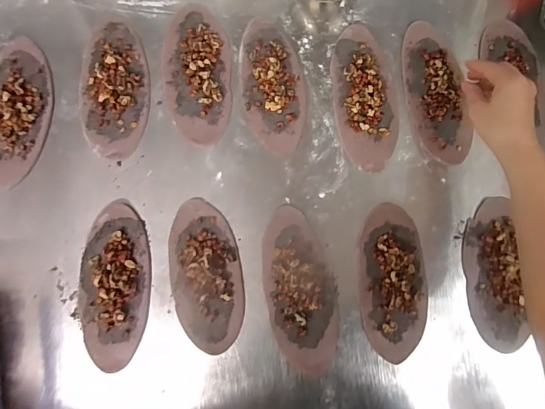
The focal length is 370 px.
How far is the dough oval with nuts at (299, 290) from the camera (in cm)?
47.2
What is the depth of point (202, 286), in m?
0.463
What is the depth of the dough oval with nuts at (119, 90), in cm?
50.8
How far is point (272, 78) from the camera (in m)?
0.503
